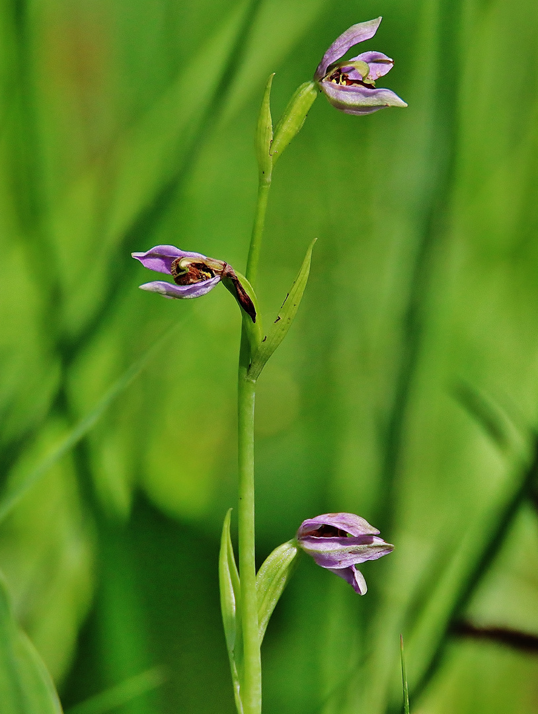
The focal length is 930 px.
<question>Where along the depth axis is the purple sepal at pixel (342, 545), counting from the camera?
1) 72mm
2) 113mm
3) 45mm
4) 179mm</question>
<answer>4</answer>
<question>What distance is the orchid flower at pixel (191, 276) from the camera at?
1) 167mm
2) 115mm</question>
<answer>1</answer>
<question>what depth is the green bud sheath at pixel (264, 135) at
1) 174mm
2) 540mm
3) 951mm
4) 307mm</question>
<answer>1</answer>
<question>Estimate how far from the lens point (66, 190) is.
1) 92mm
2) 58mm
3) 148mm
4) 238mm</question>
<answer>4</answer>
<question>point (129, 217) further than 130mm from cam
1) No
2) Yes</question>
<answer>2</answer>
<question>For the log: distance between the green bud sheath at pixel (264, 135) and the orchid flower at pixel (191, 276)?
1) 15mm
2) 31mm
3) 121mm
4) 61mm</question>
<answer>2</answer>
